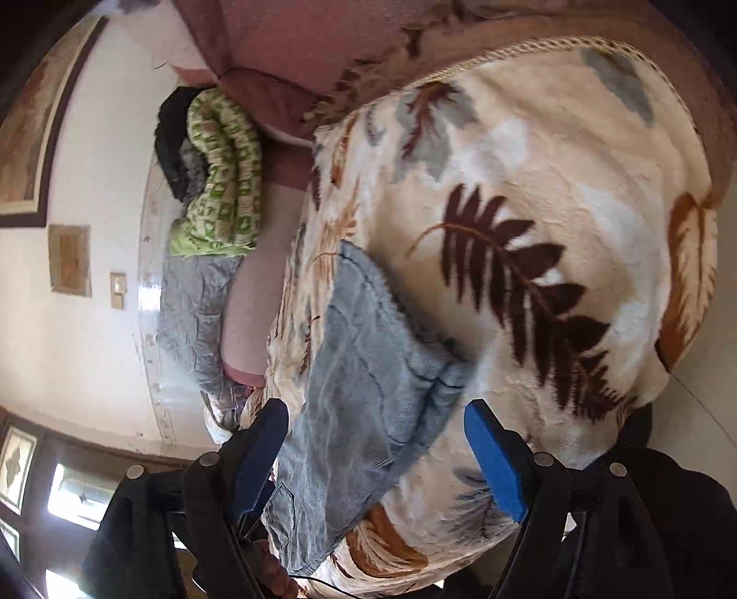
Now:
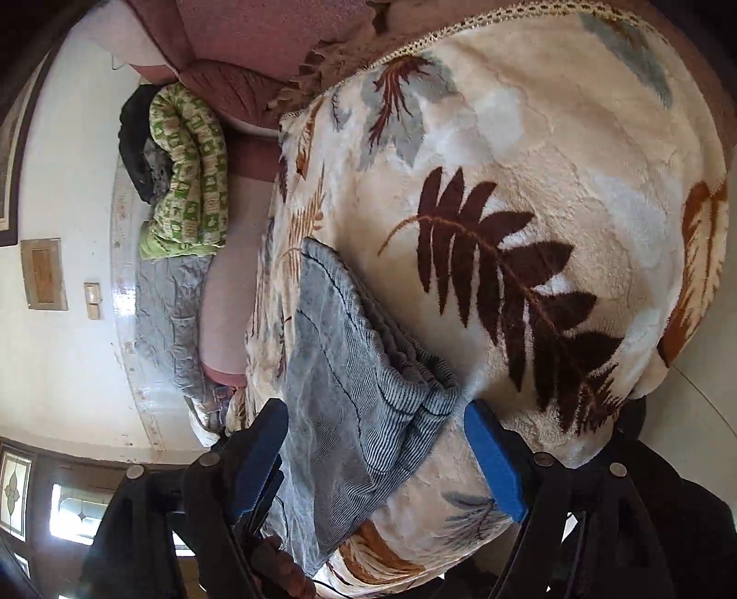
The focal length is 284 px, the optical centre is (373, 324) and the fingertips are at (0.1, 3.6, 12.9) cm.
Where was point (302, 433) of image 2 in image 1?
[322, 423]
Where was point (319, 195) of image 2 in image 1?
[352, 205]
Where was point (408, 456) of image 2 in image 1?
[423, 430]
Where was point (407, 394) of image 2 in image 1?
[429, 362]
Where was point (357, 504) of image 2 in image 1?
[372, 482]
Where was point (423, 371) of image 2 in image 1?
[442, 348]
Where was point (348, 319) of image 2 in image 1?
[379, 307]
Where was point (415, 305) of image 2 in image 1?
[437, 297]
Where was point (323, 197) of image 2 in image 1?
[357, 207]
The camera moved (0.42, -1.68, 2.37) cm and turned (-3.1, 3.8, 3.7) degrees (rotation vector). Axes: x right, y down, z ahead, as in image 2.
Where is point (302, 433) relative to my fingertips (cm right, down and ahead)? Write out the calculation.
Same point in image 1: (322, 423)
Lens distortion: too large to triangulate
Depth by eye ≈ 25.4 cm
Right of the camera ≈ -6.8 cm
Down from the camera ≈ 10.5 cm
From the fingertips = (right, down, depth) − fingertips = (-6.8, 10.5, 25.4) − (0.1, 3.6, 12.9) = (-6.9, 6.9, 12.5) cm
Between the fingers? no
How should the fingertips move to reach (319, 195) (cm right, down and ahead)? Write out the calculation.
Same point in image 1: (352, 205)
Lens distortion: small
Without the rotation = (352, 205) rotated by (3.1, -3.8, -3.7) degrees = (324, 188)
Shift in y = 188 − 195 = -7 px, too small to triangulate
Depth by eye ≈ 29.1 cm
Right of the camera ≈ -6.1 cm
Down from the camera ≈ -14.5 cm
From the fingertips = (right, down, depth) − fingertips = (-6.1, -14.5, 29.1) − (0.1, 3.6, 12.9) = (-6.2, -18.1, 16.2) cm
Between the fingers? no
